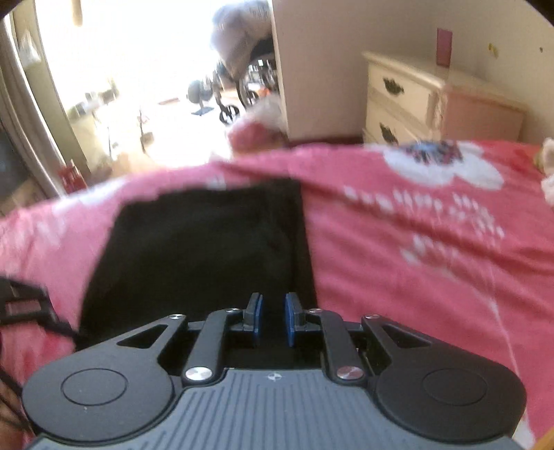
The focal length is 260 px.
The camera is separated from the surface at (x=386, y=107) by 76 cm.
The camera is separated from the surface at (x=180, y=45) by 200 cm.
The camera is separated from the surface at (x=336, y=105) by 110 cm.
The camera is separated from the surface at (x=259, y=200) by 26 cm.
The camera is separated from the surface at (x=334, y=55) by 91 cm.
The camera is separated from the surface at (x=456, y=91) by 42 cm.
